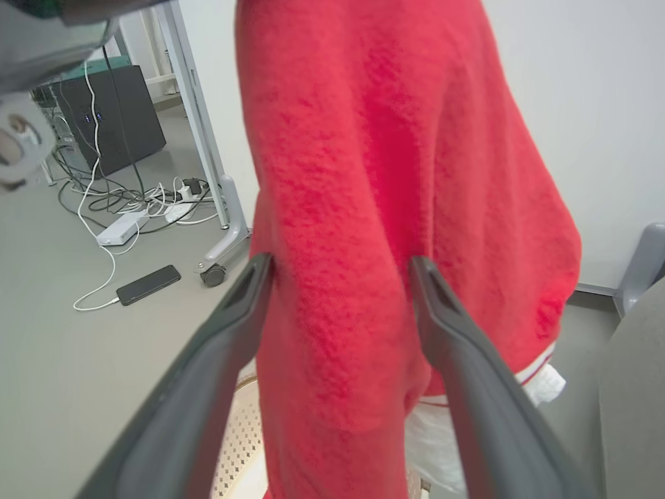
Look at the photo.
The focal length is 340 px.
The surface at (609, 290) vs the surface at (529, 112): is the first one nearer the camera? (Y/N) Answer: N
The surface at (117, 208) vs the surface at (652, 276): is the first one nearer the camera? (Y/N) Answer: N
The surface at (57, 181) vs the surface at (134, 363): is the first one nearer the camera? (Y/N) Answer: N
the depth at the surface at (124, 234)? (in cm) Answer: 116.8 cm
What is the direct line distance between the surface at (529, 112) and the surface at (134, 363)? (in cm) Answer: 91.3 cm
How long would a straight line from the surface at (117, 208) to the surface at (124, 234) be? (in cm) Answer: 28.1 cm
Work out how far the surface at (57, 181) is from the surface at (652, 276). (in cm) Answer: 234.6 cm
